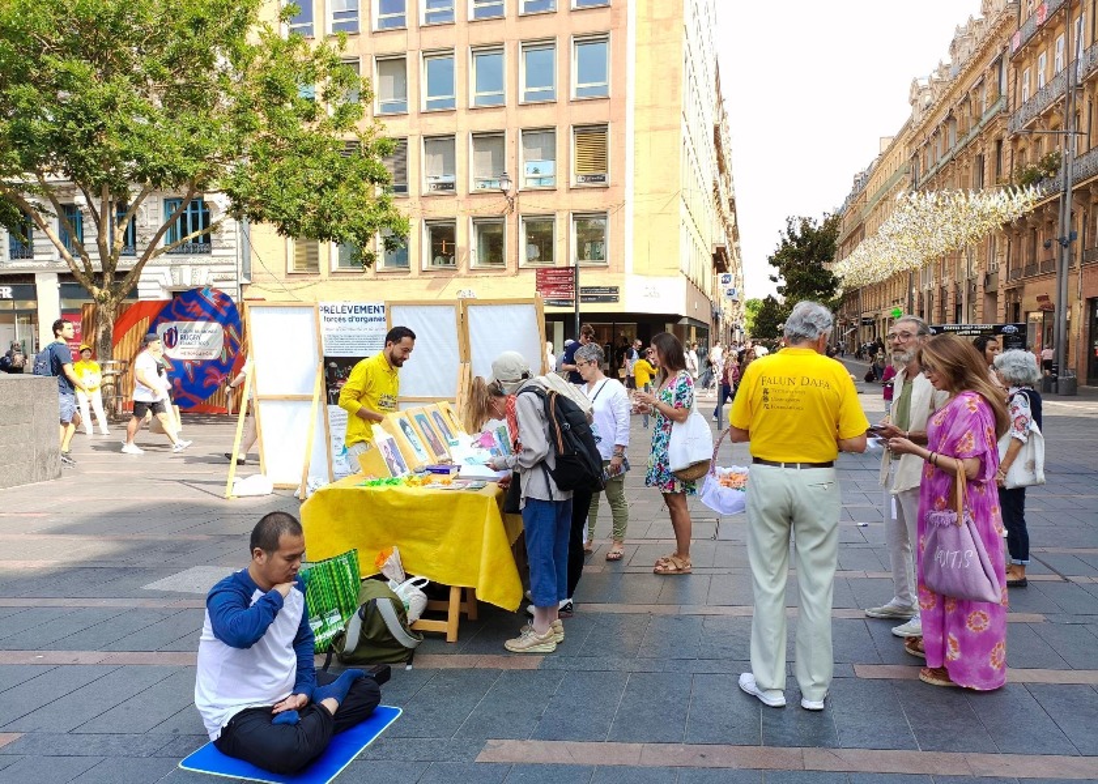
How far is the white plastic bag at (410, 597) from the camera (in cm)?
519.1
